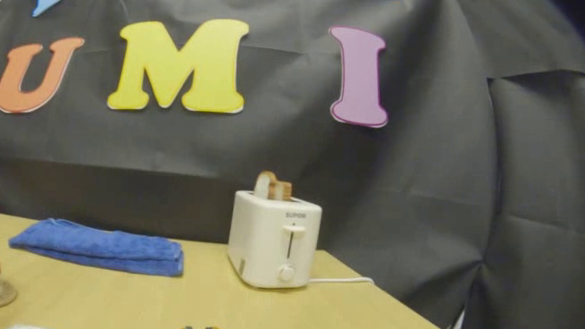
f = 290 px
[request] Need depth of the point at (x=177, y=150) from the camera.
[reply] 24.6 inches
[request] Compared with the point at (x=212, y=308), is the point at (x=163, y=123) closer to the camera? Return a boolean.
[reply] false
[request] Please tell me the depth of the point at (x=79, y=198) as seen from the camera.
[reply] 21.8 inches
[request] At what distance from the camera does the point at (x=142, y=192) appear?
[reply] 23.5 inches
[request] Looking at this photo, what's the depth of the point at (x=259, y=4)?
[reply] 28.3 inches
